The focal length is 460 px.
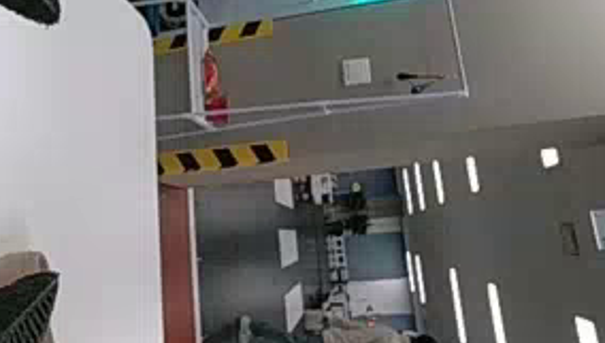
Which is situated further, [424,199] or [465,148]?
[424,199]

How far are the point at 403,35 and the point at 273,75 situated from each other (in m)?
0.642

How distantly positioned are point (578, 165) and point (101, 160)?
12.580ft

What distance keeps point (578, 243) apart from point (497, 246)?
208.6 cm

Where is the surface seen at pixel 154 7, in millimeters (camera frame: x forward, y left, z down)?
(2390, 805, -894)

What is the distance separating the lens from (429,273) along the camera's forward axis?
9015 millimetres

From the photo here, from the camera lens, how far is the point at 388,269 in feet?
31.513

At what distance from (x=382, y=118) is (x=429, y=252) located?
730.5 centimetres

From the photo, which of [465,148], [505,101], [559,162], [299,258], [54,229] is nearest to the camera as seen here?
[54,229]

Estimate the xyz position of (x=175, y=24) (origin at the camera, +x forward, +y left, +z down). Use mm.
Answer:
(2391, 684, -794)

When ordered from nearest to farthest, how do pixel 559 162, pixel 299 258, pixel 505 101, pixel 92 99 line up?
1. pixel 92 99
2. pixel 505 101
3. pixel 559 162
4. pixel 299 258

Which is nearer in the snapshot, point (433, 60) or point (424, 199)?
point (433, 60)

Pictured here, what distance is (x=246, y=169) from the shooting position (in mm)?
2420

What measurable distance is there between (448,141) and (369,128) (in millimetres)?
419

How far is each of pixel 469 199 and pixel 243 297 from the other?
3838mm

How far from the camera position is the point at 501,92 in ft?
6.946

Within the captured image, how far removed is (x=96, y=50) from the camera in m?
0.498

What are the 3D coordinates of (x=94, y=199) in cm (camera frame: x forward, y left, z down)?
(46.8, 22.0, 3.0)

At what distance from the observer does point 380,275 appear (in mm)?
9673

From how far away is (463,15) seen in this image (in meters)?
2.189

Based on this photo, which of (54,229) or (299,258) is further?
(299,258)

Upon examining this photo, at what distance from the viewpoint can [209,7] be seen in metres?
2.321

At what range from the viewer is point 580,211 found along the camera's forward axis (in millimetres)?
3679
